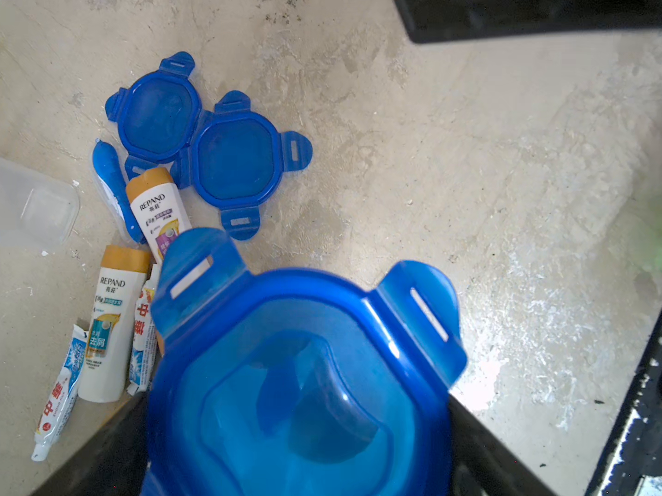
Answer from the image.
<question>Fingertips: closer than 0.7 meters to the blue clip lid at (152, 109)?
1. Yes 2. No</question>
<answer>1</answer>
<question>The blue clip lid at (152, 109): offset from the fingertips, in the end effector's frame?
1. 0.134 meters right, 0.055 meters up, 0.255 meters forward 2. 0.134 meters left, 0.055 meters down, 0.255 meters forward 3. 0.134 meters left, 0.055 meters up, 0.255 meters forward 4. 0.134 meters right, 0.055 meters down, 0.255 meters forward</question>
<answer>3</answer>
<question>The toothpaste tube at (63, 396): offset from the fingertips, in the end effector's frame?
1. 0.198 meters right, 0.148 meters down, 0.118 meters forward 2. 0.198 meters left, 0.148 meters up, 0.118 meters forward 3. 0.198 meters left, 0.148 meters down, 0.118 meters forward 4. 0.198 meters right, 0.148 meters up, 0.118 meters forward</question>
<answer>3</answer>
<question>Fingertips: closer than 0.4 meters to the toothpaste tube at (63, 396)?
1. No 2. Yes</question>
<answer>2</answer>
